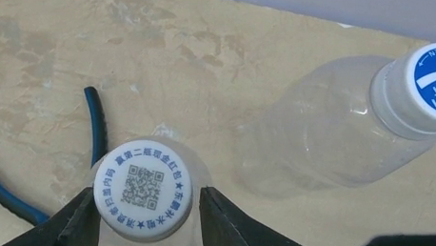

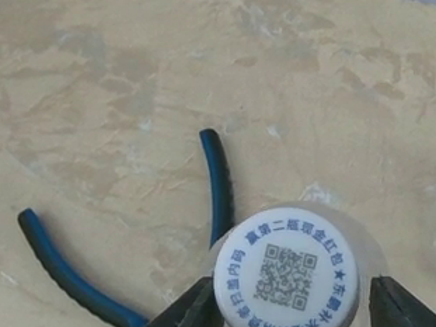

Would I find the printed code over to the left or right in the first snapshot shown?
left
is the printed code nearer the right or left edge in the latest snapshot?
right
